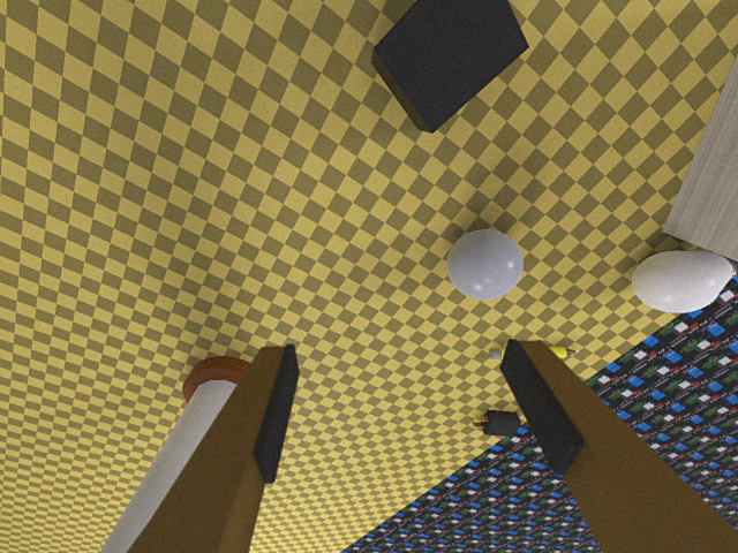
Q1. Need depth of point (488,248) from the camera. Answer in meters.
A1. 0.208 m

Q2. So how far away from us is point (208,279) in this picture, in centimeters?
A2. 26.7 cm

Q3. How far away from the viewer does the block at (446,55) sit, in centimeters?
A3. 14.7 cm

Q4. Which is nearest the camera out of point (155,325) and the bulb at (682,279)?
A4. The bulb at (682,279)

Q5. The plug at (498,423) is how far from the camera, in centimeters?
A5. 35.4 cm

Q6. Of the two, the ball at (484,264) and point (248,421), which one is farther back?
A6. The ball at (484,264)

